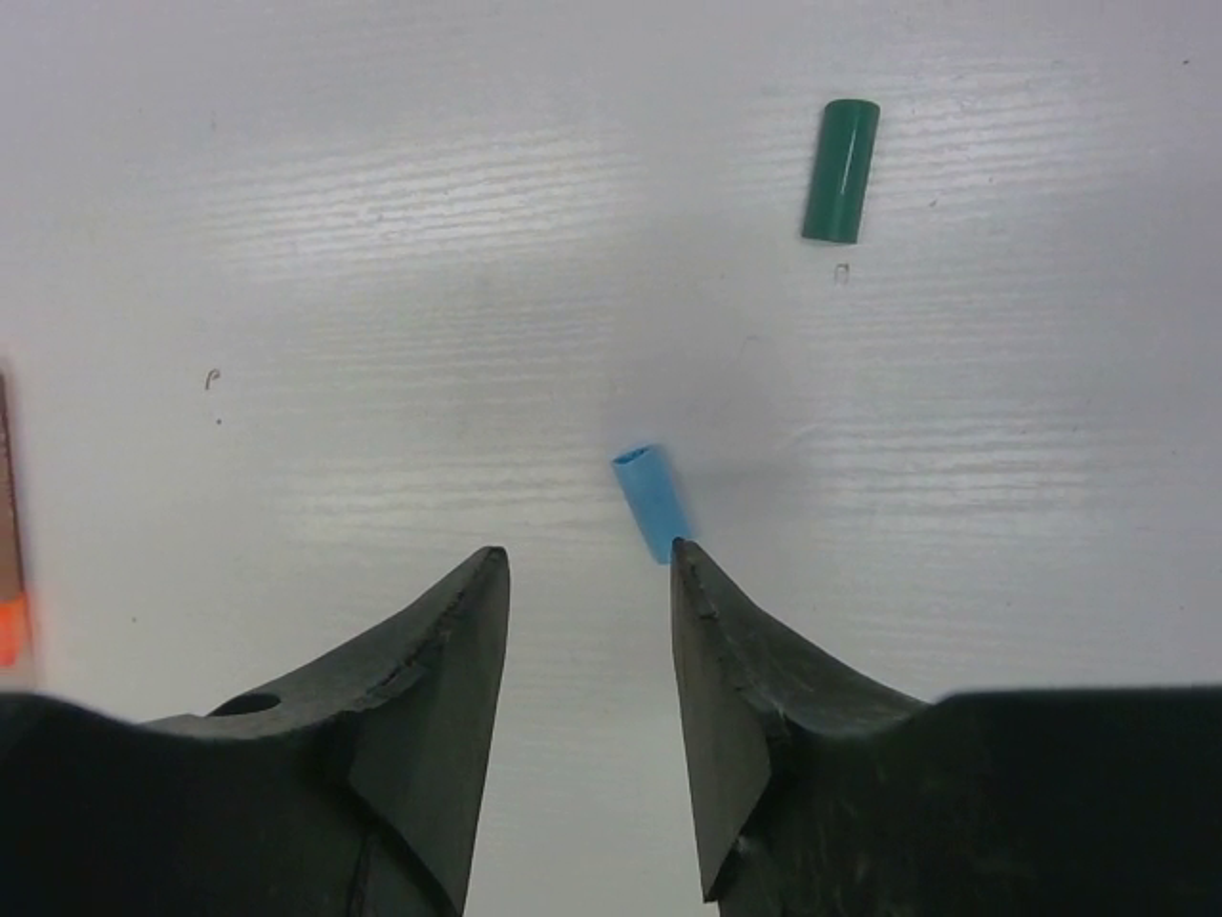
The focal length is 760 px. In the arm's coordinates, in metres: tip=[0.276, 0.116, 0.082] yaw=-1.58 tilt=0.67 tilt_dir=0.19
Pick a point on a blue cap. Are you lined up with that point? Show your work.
Blue cap: at (642, 469)
Spot straight below the gripper: (628, 489)
Gap right in the image ~ 0.004 m
Gap up in the image ~ 0.006 m
Image right, in the arm's axes = (cos(yaw), sin(yaw)) = (cos(-1.58), sin(-1.58)) = (-0.009, -1.000)
Image up, in the arm's axes = (-sin(yaw), cos(yaw)) = (1.000, -0.009)
Move = gap right * image right + gap up * image up = 0.004 * (-0.009, -1.000) + 0.006 * (1.000, -0.009) = (0.006, -0.004) m
Target = tip + move = (0.276, 0.116) + (0.006, -0.004) = (0.282, 0.112) m
Length of the move = sqrt(0.006**2 + (-0.004)**2) = 0.007 m
Lined up (within 0.02 m)? 0.007 < 0.02, so yes
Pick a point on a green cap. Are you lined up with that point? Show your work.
Green cap: at (850, 119)
Spot straight below the gripper: (628, 489)
Gap right in the image ~ 0.053 m
Gap up in the image ~ 0.089 m
Image right, in the arm's axes = (cos(yaw), sin(yaw)) = (cos(-1.58), sin(-1.58)) = (-0.009, -1.000)
Image up, in the arm's axes = (-sin(yaw), cos(yaw)) = (1.000, -0.009)
Move = gap right * image right + gap up * image up = 0.053 * (-0.009, -1.000) + 0.089 * (1.000, -0.009) = (0.089, -0.054) m
Target = tip + move = (0.276, 0.116) + (0.089, -0.054) = (0.365, 0.062) m
Length of the move = sqrt(0.089**2 + (-0.054)**2) = 0.104 m
Lined up (within 0.02 m)? 0.104 >= 0.02, so no
